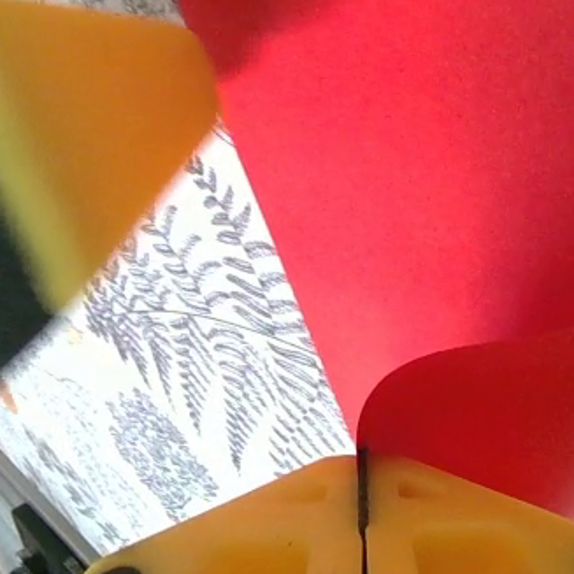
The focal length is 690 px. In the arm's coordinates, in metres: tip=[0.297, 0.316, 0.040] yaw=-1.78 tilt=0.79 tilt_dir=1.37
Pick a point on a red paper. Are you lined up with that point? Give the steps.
Red paper: pixel (530, 44)
Spot straight below the gripper: (483, 389)
Error right in the image ~ 0.004 m
Error up in the image ~ 0.056 m
Image right, in the arm's axes = (cos(yaw), sin(yaw)) = (cos(-1.78), sin(-1.78)) = (-0.208, -0.978)
Image up, in the arm's axes = (-sin(yaw), cos(yaw)) = (0.978, -0.208)
Move = error right * image right + error up * image up = 0.004 * (-0.208, -0.978) + 0.056 * (0.978, -0.208) = (0.054, -0.016) m
Goal = tip + move = (0.297, 0.316) + (0.054, -0.016) = (0.351, 0.300) m
Length of the move = sqrt(0.054**2 + (-0.016)**2) = 0.056 m
Lined up (within 0.02 m)? 0.056 >= 0.02, so no
